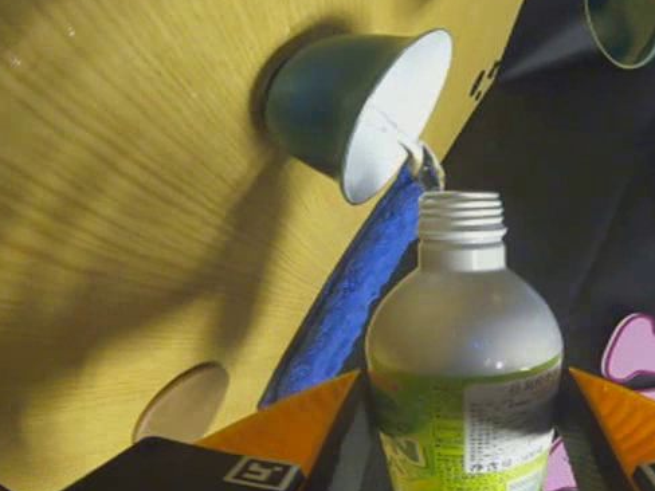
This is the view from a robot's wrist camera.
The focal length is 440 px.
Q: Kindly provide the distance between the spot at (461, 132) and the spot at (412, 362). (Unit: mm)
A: Estimated: 559 mm.
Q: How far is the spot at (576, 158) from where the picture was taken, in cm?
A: Approximately 51.3 cm.
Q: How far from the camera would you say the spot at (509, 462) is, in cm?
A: I'd estimate 12.1 cm.
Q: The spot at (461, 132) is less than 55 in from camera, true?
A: yes
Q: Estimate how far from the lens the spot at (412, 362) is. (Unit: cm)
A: The depth is 11.9 cm.
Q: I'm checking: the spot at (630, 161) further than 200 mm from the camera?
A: yes
